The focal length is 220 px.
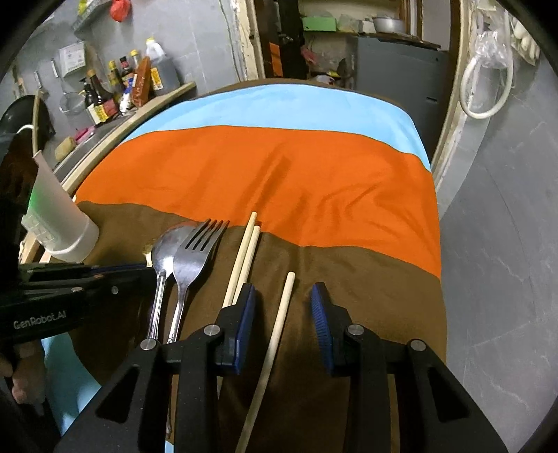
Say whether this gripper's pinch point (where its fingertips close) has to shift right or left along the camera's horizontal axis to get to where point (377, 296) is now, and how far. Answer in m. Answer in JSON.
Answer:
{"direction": "right", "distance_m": 0.060}

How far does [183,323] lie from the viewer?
11.6 centimetres

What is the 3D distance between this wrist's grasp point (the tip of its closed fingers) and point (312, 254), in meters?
0.034

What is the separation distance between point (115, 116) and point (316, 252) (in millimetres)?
934

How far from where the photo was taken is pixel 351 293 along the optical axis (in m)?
0.123

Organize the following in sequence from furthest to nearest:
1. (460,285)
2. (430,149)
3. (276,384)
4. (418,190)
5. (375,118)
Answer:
(430,149) > (460,285) > (375,118) > (418,190) > (276,384)

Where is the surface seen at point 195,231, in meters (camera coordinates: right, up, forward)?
(-0.063, 0.003, 0.150)

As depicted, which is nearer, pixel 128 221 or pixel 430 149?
pixel 128 221

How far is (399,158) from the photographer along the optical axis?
20.1cm

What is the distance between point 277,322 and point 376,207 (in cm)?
11.8

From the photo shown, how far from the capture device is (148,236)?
0.539ft

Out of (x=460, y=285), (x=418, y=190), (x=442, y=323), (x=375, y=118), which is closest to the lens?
(x=442, y=323)

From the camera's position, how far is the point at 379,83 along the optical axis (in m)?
0.724

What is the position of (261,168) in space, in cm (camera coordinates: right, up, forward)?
(-1.9, 6.3, 19.8)

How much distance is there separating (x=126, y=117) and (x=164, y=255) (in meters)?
0.707

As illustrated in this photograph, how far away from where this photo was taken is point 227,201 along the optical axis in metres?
0.178

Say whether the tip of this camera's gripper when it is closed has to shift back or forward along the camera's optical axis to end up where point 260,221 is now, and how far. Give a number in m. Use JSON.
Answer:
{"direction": "forward", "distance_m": 0.032}

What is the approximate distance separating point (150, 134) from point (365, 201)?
1.120 feet

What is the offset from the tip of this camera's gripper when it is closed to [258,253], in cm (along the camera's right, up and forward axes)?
(-1.6, 2.4, 1.4)

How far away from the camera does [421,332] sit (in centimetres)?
10.7

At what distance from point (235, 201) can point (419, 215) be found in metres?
0.164

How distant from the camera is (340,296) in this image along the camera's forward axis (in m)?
0.123

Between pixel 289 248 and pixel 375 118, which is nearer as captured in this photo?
pixel 289 248

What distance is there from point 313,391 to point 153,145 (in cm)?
34.4

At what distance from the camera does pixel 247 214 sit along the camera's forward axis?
0.548 ft

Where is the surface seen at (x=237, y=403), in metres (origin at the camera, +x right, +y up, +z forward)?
(-0.023, -0.090, 0.087)

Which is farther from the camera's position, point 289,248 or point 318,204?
point 318,204
